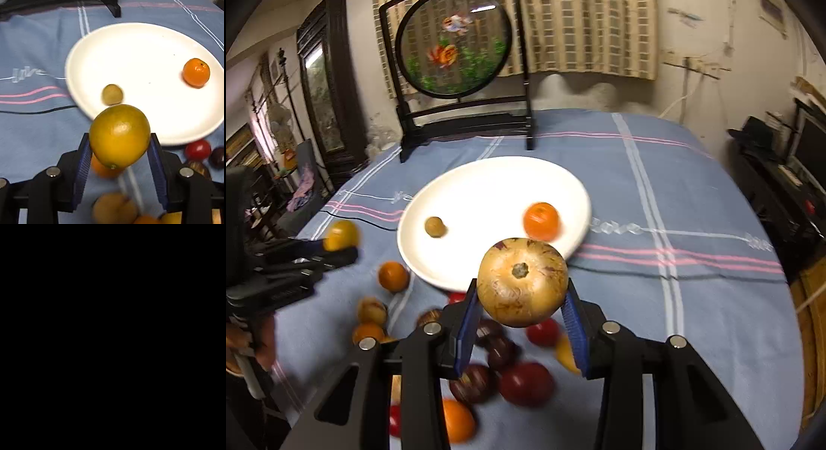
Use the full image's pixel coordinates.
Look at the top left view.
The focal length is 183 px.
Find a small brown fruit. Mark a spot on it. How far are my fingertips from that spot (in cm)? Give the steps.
Where the fingertips would meet: at (118, 138), depth: about 13.1 cm
Small brown fruit: at (112, 95), depth: about 23.0 cm
Forward = object depth - fingertip depth = 23.0 - 13.1 = 9.9 cm
Right of the fingertips: about -0.7 cm
Down from the fingertips: about -3.0 cm
Straight-line distance = sqrt(forward^2 + right^2 + down^2) = sqrt(9.9^2 + (-0.7)^2 + (-3.0)^2) = 10.4 cm
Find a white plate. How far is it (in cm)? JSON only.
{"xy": [149, 45], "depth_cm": 34.1}
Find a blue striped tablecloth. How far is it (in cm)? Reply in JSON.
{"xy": [0, 140], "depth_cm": 19.2}
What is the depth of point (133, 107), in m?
0.12
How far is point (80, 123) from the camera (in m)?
0.22
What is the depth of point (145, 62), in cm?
31.0
